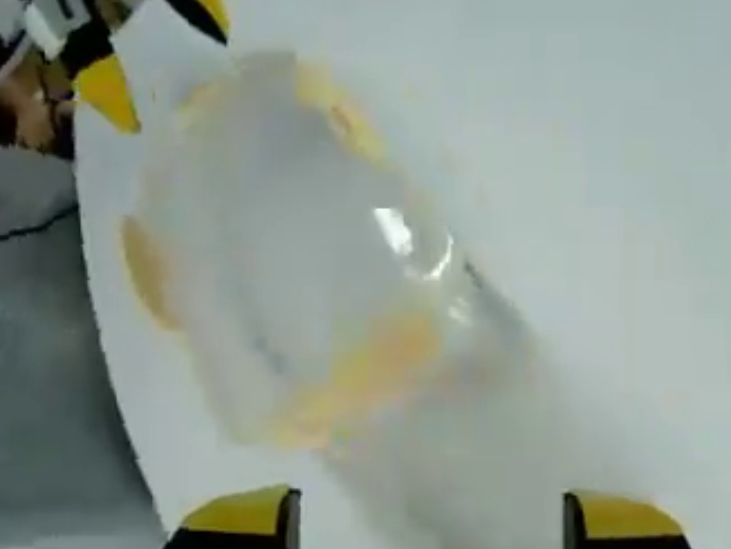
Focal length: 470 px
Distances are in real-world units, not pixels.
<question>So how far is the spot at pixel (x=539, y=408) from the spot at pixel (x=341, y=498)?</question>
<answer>The straight-line distance between the spot at pixel (x=539, y=408) and the spot at pixel (x=341, y=498) is 3.9 inches.</answer>
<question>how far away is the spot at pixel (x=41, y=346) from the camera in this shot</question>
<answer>The range from the camera to the spot at pixel (x=41, y=346) is 12.6 inches.</answer>
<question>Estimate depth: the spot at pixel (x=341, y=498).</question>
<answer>From the look of it, the spot at pixel (x=341, y=498) is 8.0 inches from the camera.</answer>
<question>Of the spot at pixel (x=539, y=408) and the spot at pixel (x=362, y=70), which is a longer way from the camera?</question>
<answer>Between the spot at pixel (x=539, y=408) and the spot at pixel (x=362, y=70), the one lying at greater depth is the spot at pixel (x=362, y=70).</answer>
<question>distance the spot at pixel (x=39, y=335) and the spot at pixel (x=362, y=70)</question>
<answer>The spot at pixel (x=362, y=70) lies at a distance from the spot at pixel (x=39, y=335) of about 12.9 inches.</answer>
